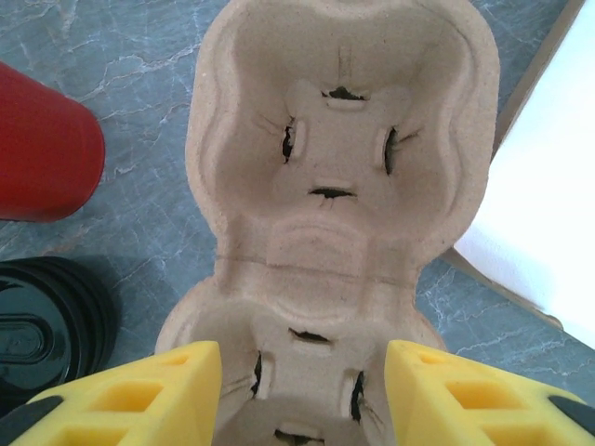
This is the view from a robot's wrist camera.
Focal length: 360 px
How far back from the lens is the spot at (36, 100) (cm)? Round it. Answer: 20
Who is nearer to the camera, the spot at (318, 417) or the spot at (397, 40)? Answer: spot at (397, 40)
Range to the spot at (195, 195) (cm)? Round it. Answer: 13
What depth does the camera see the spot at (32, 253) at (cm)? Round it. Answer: 25
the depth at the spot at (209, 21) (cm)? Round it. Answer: 25
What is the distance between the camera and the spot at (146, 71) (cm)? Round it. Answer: 25
